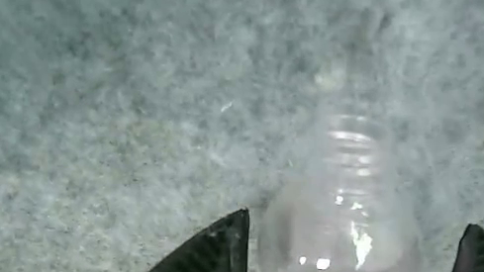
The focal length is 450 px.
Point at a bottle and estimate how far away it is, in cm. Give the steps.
Pixel: (338, 250)
Edge pixels: (259, 250), (419, 259)
Size in pixels = √((419 − 259)² + (259 − 250)²) = 160 px
Real size ≈ 5.0 cm
Distance = focal length × real size ÷ size in pixels = 450 × 5.0 ÷ 160 = 14.1 cm
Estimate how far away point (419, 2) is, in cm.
10.6
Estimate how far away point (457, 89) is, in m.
0.12
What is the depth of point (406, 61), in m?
0.11
